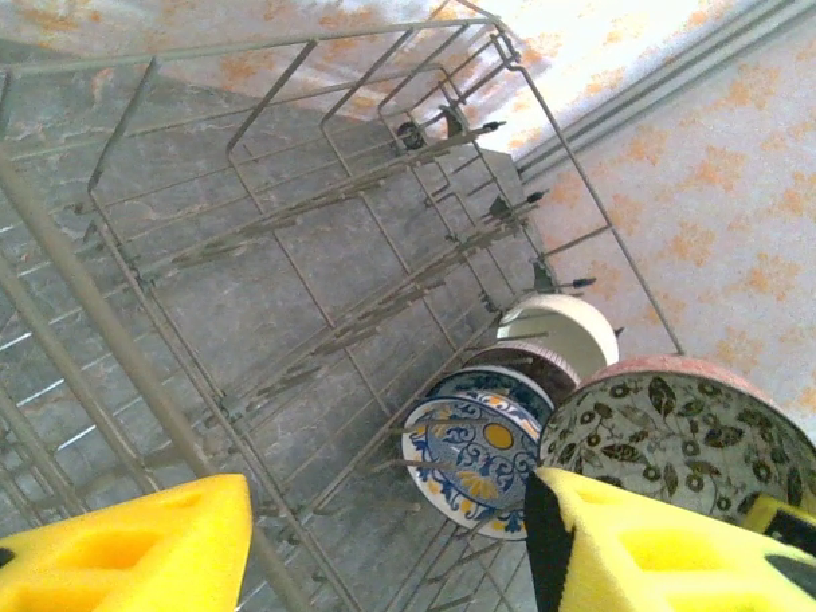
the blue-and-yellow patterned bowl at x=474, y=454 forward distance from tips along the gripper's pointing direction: 25.9cm
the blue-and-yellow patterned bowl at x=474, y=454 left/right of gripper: right
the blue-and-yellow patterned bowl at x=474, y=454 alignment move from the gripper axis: right by 7.0cm, down by 22.2cm
